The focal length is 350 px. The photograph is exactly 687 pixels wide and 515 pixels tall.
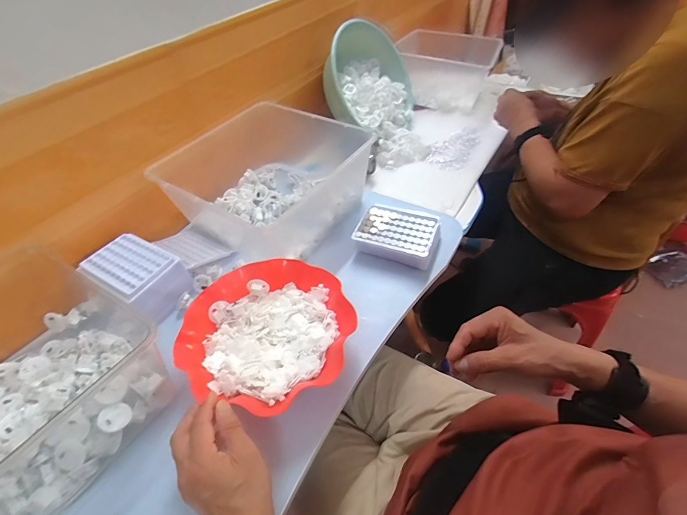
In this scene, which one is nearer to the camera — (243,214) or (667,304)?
(243,214)

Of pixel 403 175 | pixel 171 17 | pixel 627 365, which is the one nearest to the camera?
pixel 627 365

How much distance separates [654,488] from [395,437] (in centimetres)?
33.1

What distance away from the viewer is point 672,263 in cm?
145.6

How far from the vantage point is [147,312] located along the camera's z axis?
0.514 metres

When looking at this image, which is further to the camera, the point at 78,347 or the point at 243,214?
the point at 243,214

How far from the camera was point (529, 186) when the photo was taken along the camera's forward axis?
0.757 m

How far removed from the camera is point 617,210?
0.685 metres

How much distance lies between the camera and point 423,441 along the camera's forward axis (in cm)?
49.7

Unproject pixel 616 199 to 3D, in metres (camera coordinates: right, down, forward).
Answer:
(0.524, -0.112, 0.668)

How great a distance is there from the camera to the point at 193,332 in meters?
0.471

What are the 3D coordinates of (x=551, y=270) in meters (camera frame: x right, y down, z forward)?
(0.454, 0.028, 0.760)

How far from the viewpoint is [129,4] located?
3.940 feet

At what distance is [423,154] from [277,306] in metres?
0.605

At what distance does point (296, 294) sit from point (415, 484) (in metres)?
0.285

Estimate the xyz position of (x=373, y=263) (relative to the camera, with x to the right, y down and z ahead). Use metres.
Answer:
(0.052, 0.010, 0.594)

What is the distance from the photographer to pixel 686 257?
1.471 metres

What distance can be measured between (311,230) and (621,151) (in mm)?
554

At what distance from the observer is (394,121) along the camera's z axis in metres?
0.954

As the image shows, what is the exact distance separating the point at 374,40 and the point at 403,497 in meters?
0.969

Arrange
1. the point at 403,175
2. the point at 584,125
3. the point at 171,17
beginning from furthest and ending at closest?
the point at 171,17, the point at 403,175, the point at 584,125

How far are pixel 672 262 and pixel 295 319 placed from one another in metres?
1.751

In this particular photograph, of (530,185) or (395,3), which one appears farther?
(395,3)
